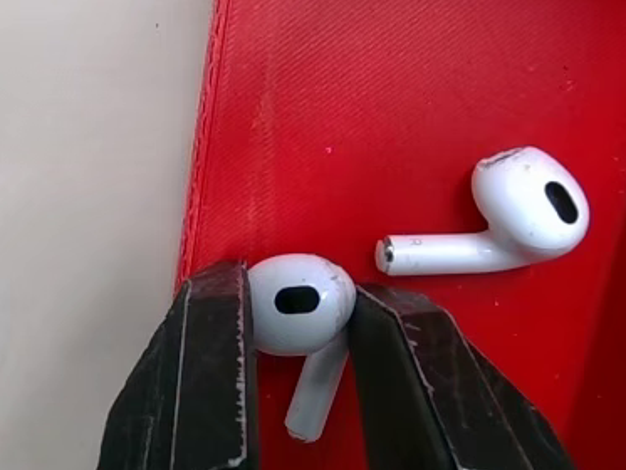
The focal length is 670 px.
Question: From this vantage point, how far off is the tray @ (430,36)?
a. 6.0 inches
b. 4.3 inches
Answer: b.

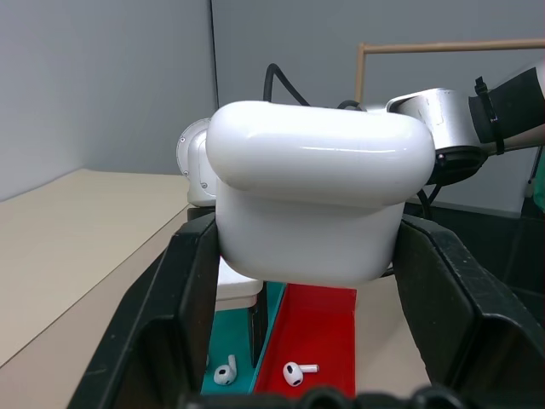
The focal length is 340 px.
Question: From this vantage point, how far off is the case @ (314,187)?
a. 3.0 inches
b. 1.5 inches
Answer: a.

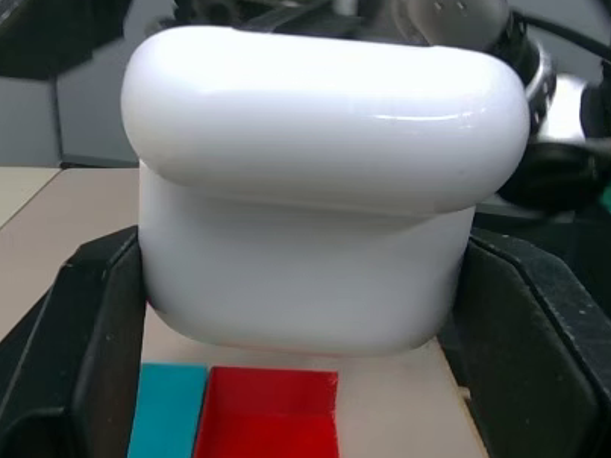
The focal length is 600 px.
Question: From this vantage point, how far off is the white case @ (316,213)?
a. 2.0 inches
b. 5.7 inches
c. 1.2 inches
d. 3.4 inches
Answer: d.

